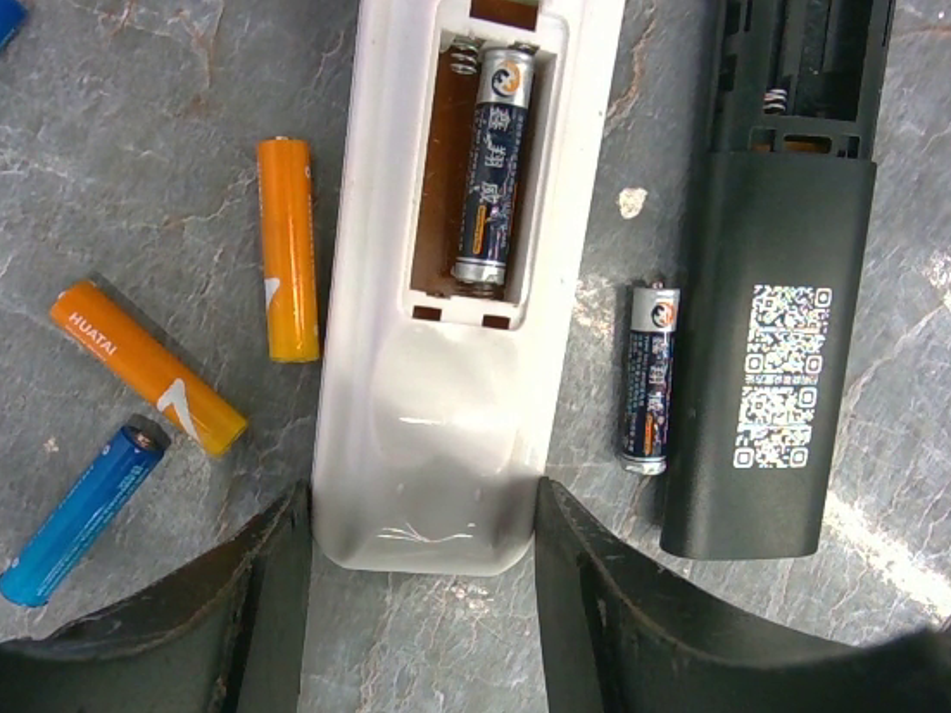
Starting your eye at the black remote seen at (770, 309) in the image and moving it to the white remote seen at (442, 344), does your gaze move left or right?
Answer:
left
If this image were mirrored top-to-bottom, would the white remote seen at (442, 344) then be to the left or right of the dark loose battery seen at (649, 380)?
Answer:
left
